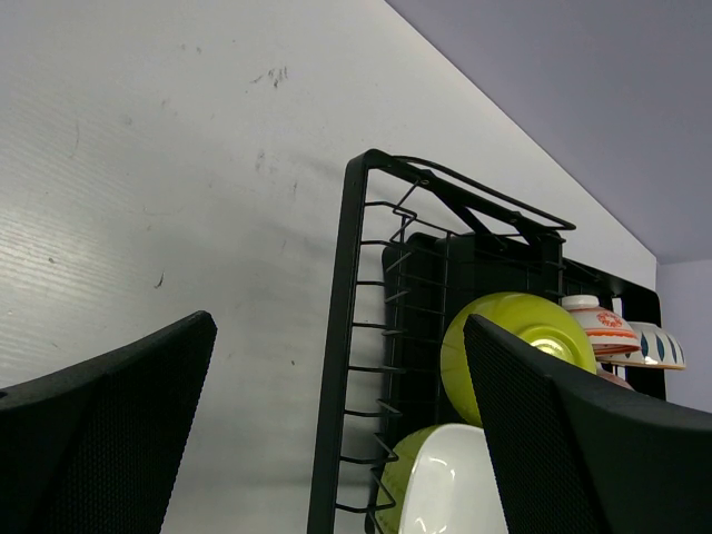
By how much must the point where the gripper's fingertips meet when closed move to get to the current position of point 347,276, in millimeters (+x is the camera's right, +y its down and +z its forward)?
(2, -14, 83)

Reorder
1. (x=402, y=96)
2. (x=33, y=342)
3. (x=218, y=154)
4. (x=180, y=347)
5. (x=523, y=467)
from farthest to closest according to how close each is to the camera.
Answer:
(x=402, y=96)
(x=218, y=154)
(x=33, y=342)
(x=180, y=347)
(x=523, y=467)

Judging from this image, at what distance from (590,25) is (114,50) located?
1.506 ft

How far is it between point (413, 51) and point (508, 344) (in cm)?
48.0

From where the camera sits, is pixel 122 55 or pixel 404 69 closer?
pixel 122 55

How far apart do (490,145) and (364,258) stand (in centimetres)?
26.9

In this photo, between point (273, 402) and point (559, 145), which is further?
point (559, 145)

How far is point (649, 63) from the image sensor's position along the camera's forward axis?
18.97 inches

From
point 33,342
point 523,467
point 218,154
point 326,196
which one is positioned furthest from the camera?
point 326,196

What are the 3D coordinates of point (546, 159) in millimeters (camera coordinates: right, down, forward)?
(291, -167, 656)

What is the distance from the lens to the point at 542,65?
517 mm

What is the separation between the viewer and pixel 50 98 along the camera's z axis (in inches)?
11.54

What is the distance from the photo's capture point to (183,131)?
0.34 m

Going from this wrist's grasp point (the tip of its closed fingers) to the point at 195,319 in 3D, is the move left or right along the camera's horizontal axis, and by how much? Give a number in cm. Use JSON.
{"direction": "left", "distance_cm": 4.3}

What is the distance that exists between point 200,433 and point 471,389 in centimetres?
20.4

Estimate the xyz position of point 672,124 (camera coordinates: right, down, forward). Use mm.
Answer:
(409, -188, 553)

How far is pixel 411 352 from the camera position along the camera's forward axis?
0.42 meters

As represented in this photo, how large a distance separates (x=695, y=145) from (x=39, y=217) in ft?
2.43

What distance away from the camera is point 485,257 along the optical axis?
388mm

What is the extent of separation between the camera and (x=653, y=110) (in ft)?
1.78

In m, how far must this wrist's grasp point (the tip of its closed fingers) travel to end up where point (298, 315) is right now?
0.24

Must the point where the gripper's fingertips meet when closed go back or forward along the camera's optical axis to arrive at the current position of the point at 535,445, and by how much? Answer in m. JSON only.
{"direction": "back", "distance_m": 0.057}

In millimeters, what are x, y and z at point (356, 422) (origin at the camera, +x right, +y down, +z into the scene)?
(2, 145, 413)

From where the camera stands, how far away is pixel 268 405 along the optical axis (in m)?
0.36

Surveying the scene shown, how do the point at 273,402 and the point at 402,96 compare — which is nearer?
the point at 273,402

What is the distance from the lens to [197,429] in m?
0.33

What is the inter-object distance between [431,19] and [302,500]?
0.52 m
